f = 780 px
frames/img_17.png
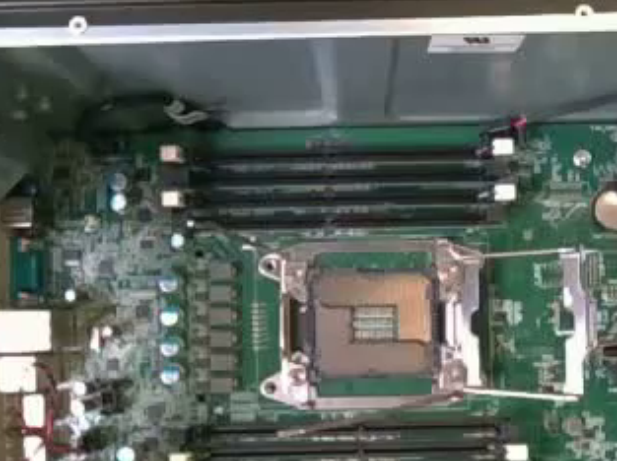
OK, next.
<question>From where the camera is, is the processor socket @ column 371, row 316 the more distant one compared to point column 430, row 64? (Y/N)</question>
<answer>Y</answer>
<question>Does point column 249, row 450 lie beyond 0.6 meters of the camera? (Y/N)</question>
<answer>N</answer>
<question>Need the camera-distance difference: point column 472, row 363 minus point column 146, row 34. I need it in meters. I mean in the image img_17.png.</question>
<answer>My estimate is 0.121 meters.</answer>
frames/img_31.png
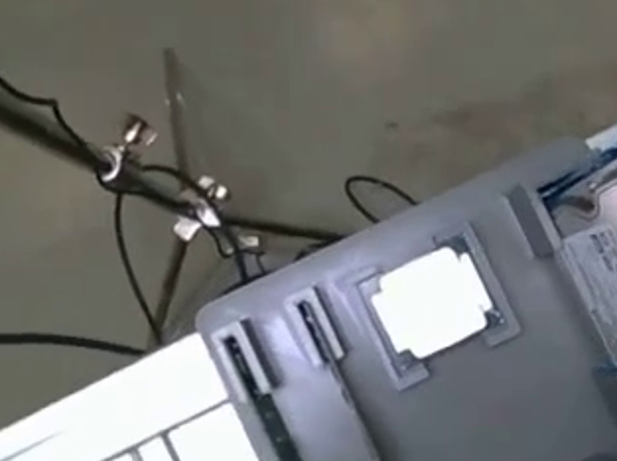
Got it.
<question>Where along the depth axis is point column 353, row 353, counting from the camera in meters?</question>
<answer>Around 0.364 meters.</answer>
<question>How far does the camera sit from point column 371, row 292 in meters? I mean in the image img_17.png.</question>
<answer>0.355 meters or so.</answer>
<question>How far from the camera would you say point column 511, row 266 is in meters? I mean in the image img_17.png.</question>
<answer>It's roughly 0.353 meters from the lens.</answer>
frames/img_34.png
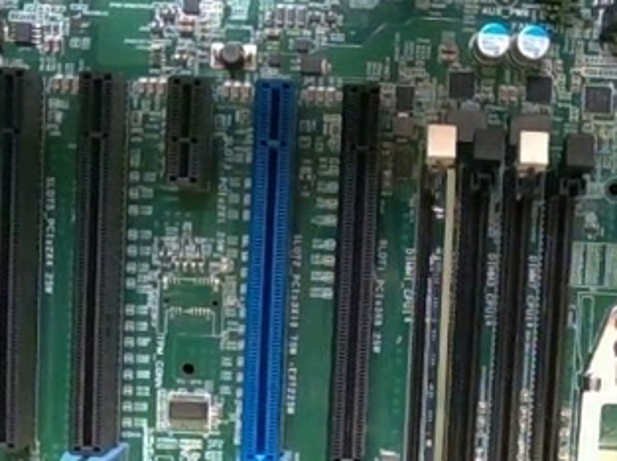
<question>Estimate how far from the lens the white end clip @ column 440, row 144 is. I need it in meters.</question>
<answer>0.170 meters.</answer>
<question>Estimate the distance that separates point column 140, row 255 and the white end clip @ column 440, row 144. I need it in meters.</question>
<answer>0.078 meters or so.</answer>
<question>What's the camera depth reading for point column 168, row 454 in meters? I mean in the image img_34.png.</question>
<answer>About 0.192 meters.</answer>
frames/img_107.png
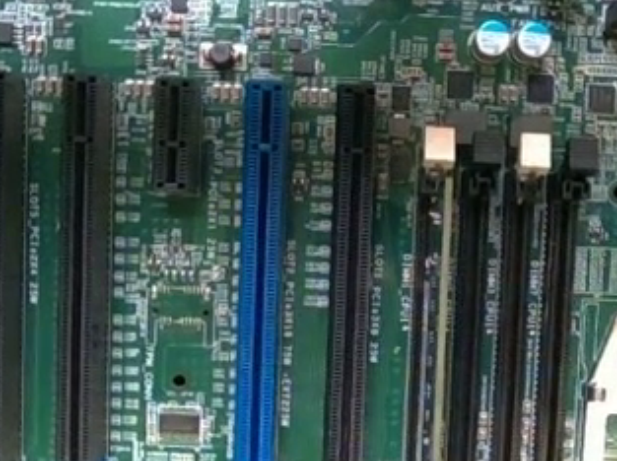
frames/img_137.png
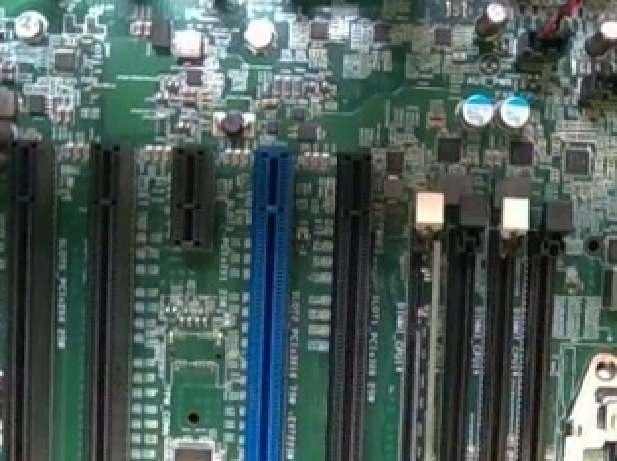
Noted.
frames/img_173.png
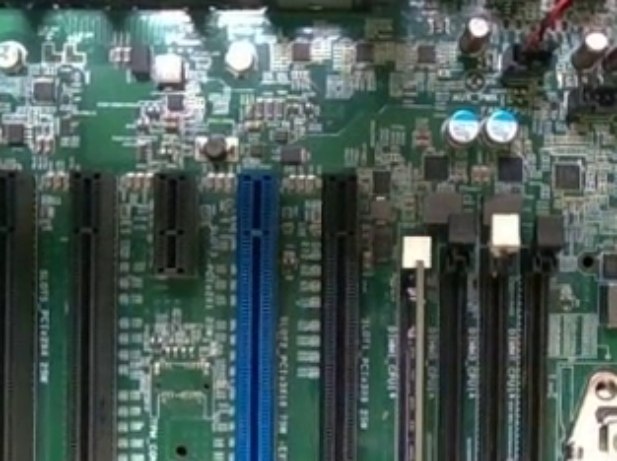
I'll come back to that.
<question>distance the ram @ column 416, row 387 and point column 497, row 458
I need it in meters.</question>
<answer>About 0.027 meters, straight-line.</answer>
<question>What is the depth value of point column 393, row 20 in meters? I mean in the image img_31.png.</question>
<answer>I'd estimate 1.281 meters.</answer>
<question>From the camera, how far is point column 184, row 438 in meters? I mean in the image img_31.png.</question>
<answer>The depth is 0.377 meters.</answer>
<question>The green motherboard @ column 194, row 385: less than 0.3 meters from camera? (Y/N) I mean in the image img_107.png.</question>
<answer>Y</answer>
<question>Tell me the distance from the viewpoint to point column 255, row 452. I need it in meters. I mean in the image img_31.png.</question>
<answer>Its depth is about 0.367 meters.</answer>
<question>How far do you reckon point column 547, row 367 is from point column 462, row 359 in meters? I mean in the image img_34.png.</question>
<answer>approx 0.021 meters</answer>
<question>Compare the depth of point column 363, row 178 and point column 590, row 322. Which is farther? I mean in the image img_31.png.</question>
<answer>Point column 363, row 178 is further away.</answer>
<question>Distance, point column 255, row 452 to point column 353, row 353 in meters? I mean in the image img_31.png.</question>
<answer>That's roughly 0.067 meters.</answer>
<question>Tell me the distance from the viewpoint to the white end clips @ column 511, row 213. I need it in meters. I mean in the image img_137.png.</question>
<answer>It's roughly 0.180 meters from the lens.</answer>
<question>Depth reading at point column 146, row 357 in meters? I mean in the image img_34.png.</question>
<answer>0.193 meters or so.</answer>
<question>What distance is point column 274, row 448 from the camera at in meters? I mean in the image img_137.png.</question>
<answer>That's 0.195 meters.</answer>
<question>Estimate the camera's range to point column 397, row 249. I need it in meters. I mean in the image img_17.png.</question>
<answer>Somewhere near 0.356 meters.</answer>
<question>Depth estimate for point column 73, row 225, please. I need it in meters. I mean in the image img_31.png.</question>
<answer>Its depth is about 1.275 meters.</answer>
